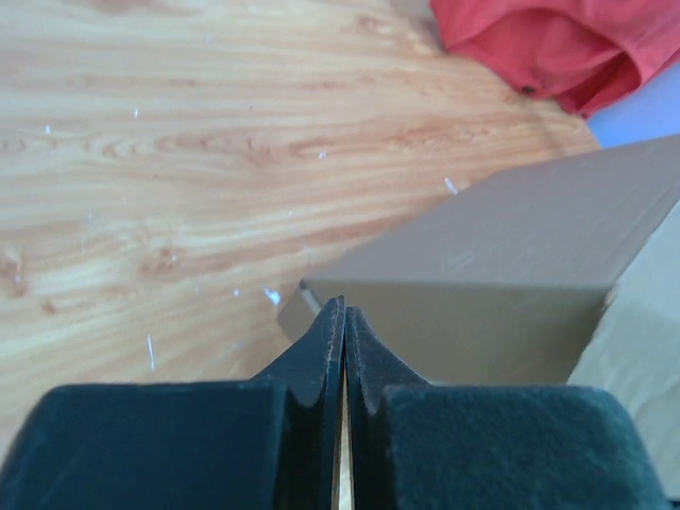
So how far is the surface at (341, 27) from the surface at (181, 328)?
Estimated: 42.3 centimeters.
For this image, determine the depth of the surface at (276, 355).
30.3 centimeters.
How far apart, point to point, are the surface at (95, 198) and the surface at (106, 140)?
Roughly 5.3 centimeters.
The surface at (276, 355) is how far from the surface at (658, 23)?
I get 61.3 centimeters.
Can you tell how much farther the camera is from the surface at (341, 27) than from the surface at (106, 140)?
Something like 19.5 centimeters.
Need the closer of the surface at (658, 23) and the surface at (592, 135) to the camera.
The nearer one is the surface at (658, 23).
